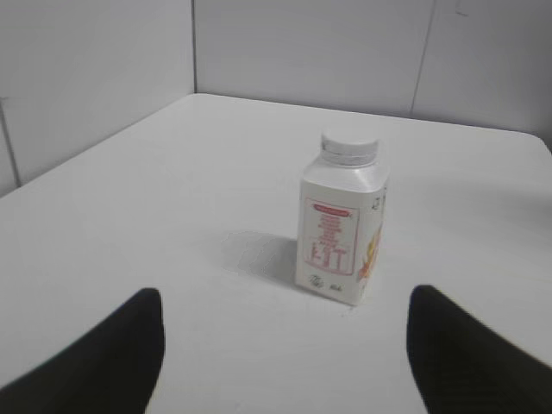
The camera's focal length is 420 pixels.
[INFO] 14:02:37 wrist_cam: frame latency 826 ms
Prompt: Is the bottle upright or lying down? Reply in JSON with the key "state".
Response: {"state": "upright"}

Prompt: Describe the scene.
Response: A small container with a printed label stands by itself on a plain, pale surface. Light panels rise behind it, and two dark gripper fingers reach in from the bottom of the view.

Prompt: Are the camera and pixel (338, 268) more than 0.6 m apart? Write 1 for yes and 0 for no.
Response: 0

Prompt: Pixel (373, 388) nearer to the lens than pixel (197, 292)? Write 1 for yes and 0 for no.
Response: 1

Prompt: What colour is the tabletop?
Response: The tabletop is white.

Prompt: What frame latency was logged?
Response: The logged frame latency was 826 ms.

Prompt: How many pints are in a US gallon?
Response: There are 8 US pints in a US gallon.

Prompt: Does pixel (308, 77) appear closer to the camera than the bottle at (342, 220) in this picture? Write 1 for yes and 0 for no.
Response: 0

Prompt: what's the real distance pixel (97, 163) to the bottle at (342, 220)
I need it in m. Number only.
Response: 0.396

